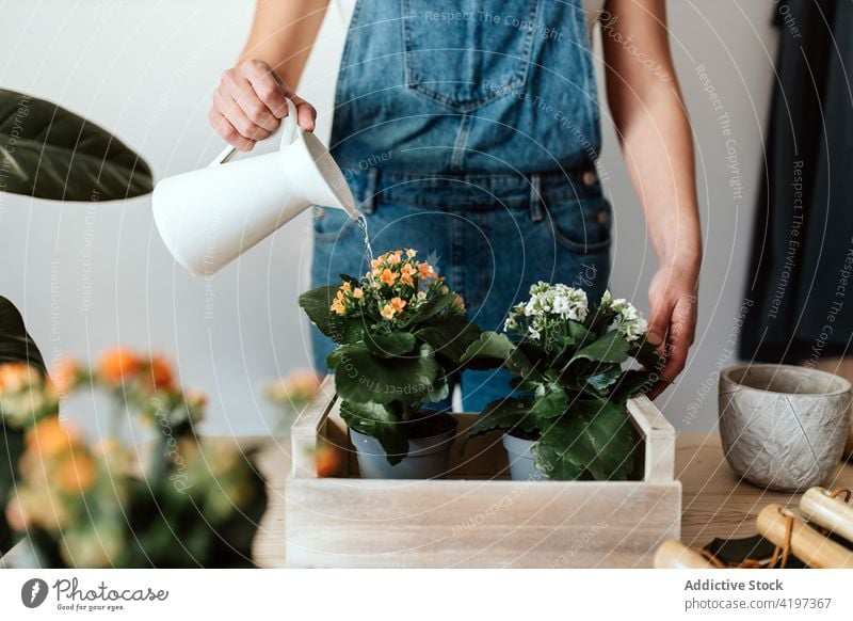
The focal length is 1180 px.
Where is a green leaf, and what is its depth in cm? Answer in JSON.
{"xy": [383, 375], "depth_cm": 113.9}
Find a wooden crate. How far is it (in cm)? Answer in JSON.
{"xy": [477, 508], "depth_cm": 111.9}
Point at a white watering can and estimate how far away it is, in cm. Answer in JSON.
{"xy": [246, 200], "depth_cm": 123.1}
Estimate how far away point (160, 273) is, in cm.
156.0
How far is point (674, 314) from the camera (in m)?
1.383
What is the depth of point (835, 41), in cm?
158.7
